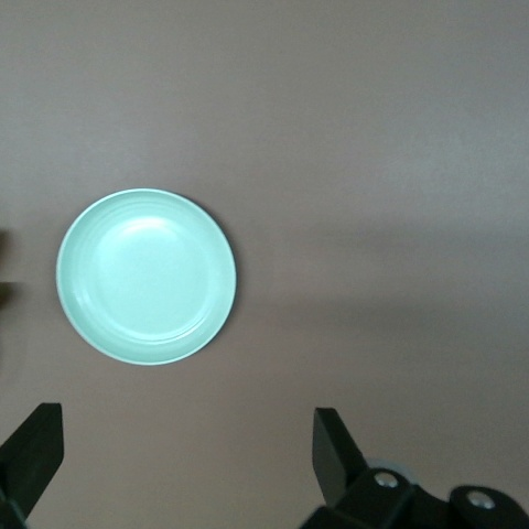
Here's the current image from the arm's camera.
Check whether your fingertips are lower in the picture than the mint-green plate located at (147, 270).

Yes.

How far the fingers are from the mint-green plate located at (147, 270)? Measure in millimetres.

Roughly 340 millimetres.

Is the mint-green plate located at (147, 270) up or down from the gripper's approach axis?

Up.

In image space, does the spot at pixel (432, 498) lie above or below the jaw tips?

Below.

